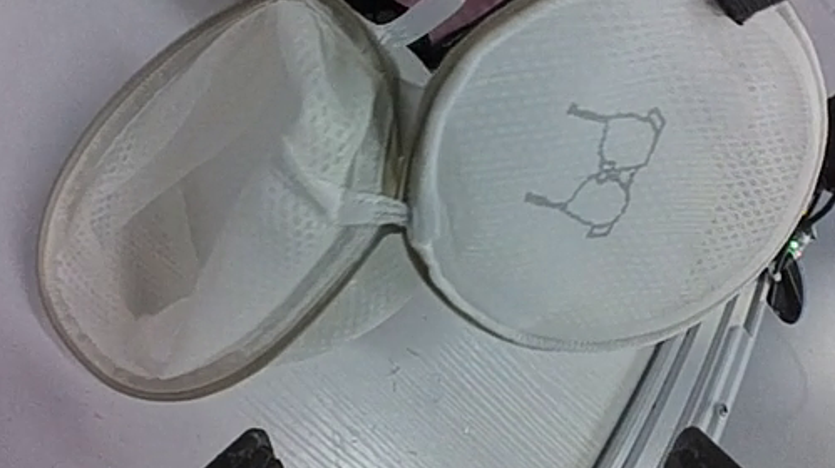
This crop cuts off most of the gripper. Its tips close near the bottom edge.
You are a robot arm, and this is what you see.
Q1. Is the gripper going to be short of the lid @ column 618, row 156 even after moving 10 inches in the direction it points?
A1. no

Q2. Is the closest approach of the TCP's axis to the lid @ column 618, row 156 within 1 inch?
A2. no

